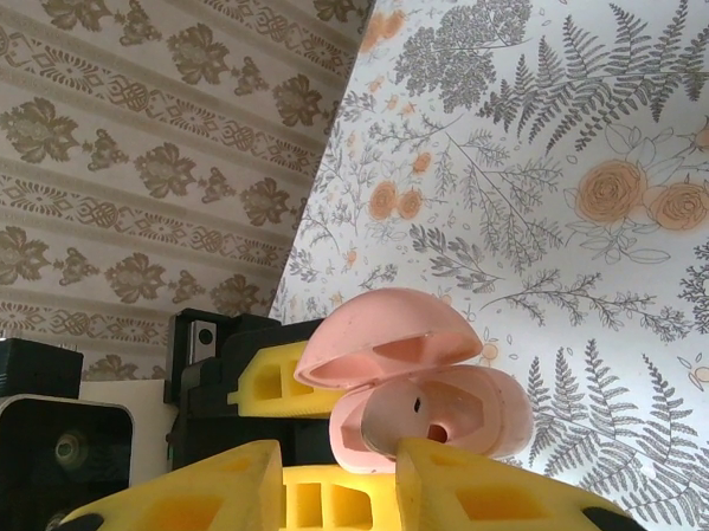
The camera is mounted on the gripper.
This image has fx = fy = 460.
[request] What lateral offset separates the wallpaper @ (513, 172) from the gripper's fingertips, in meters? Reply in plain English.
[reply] For the fingers to line up with the wallpaper @ (513, 172), the hand should shift 0.134 meters right.
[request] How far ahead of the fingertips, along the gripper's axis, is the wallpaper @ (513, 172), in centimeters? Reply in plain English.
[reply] The remaining forward travel before the fingers are even with the wallpaper @ (513, 172) is 27.5 centimeters.
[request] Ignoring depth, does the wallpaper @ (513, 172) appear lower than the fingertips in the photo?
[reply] No.
